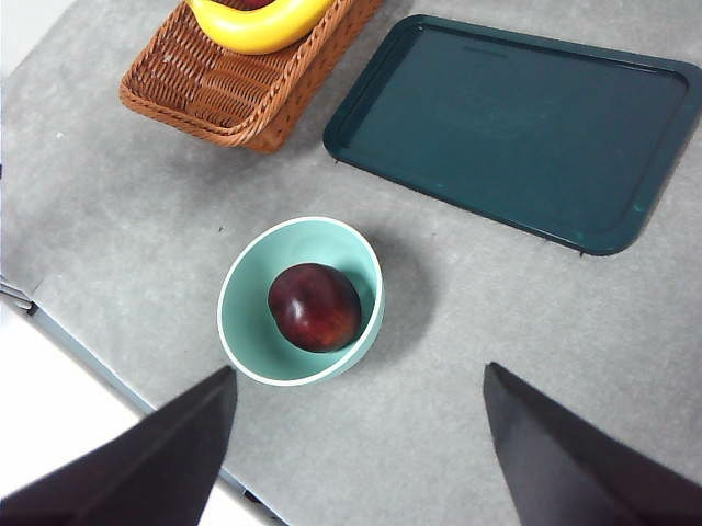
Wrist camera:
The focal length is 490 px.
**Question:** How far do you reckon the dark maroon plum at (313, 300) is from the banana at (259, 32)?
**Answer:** 29 centimeters

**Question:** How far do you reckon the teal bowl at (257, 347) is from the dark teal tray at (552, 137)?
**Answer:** 27 centimeters

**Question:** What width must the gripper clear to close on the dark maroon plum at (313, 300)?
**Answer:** 6 centimeters

